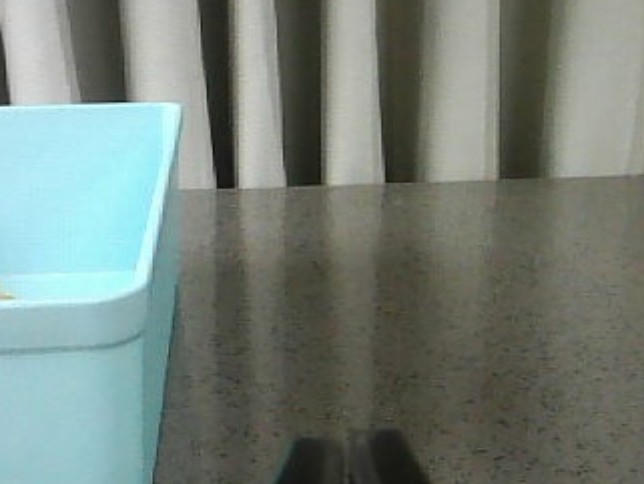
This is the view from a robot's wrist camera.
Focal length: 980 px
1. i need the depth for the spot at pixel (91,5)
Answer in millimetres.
772 mm
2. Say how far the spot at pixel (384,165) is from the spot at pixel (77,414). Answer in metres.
0.554 m
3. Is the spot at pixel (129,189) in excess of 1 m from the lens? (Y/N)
N
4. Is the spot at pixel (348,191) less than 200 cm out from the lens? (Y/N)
Y
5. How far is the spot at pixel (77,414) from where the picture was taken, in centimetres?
28.4 cm
